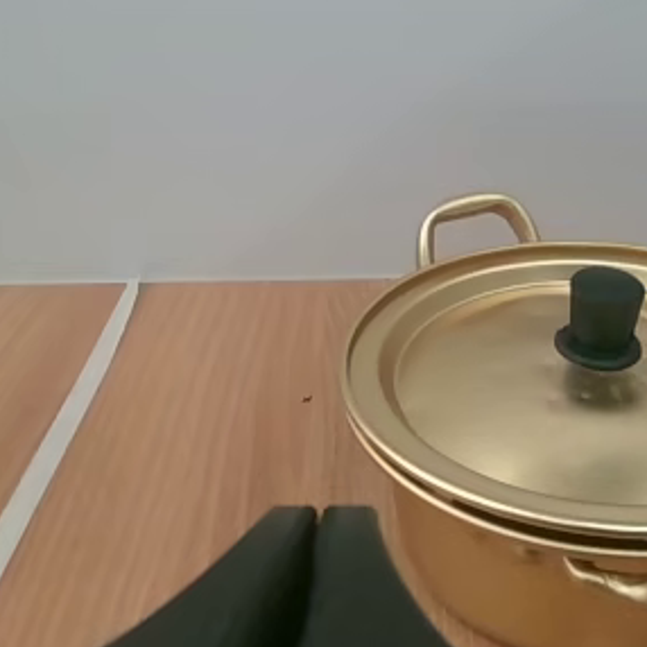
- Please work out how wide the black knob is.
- Approximately 0.021m
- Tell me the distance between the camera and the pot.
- Approximately 0.230m
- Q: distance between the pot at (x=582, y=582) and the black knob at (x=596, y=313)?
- Approximately 0.082m
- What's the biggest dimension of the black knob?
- Approximately 0.033m
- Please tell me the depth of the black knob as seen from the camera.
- Approximately 0.268m
